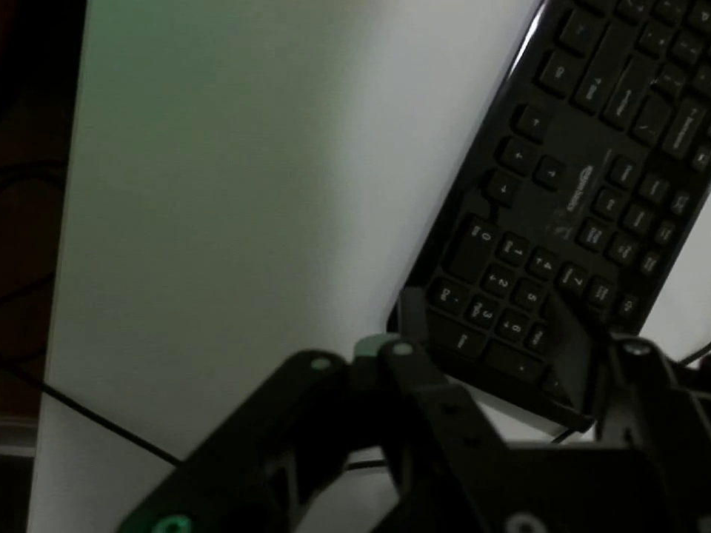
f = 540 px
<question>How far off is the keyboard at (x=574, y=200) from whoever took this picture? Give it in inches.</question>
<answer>11.4 in</answer>
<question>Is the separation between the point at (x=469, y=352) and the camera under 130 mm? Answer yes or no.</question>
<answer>no</answer>
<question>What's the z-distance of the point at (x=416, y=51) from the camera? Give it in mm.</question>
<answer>284 mm</answer>
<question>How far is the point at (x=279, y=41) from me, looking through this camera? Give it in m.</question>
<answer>0.274 m</answer>
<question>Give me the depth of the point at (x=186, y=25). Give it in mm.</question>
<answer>268 mm</answer>
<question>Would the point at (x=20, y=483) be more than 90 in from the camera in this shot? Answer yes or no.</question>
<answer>no</answer>
